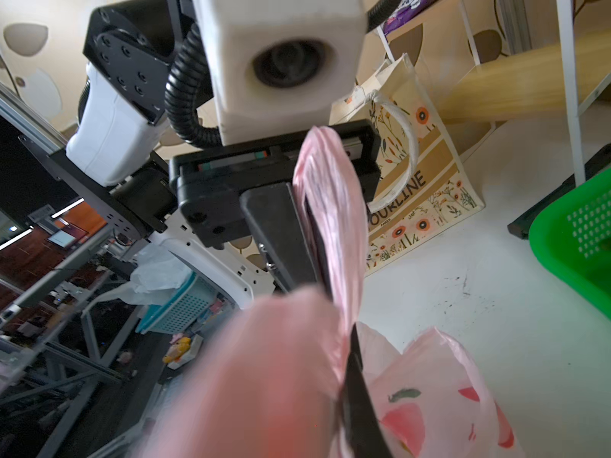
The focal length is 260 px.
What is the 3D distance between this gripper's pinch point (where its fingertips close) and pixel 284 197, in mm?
65

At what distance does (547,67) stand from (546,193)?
0.19 metres

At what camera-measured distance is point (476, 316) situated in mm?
351

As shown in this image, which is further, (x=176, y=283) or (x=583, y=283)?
(x=176, y=283)

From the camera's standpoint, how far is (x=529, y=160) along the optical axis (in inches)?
18.46

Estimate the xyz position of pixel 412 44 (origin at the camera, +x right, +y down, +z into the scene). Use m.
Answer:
(0.258, -0.414, 0.576)

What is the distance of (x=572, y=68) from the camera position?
0.25 meters

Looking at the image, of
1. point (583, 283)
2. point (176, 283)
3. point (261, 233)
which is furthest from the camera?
point (176, 283)

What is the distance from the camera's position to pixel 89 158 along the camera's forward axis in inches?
12.18

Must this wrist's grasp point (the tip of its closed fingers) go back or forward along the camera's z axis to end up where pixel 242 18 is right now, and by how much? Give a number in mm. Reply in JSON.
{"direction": "back", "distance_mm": 38}

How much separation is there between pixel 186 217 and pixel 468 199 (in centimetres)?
53.0

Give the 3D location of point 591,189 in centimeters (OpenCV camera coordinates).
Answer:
(34.3, -4.5, 26.3)

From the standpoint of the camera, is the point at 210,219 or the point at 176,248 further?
the point at 176,248

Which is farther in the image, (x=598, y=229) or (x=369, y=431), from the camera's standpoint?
(x=598, y=229)

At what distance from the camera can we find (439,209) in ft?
1.62

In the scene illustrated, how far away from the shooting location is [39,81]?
61.1 cm

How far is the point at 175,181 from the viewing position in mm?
123

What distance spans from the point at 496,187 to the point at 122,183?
25.33 inches

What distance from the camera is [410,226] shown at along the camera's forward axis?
50.6 cm

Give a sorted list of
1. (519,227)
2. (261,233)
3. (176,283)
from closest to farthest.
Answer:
(261,233) → (519,227) → (176,283)

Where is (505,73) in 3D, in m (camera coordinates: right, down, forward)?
(0.381, -0.279, 0.434)

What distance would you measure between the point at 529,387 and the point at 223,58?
400 millimetres

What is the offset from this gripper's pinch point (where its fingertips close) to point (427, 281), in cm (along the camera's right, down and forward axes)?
(21.3, 4.1, 35.2)

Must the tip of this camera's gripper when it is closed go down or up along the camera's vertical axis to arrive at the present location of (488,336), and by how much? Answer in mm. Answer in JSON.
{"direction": "down", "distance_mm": 90}

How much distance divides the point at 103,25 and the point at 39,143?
25.24 inches

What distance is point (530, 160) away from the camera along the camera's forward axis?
46.7 centimetres

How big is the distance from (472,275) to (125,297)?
110.6 centimetres
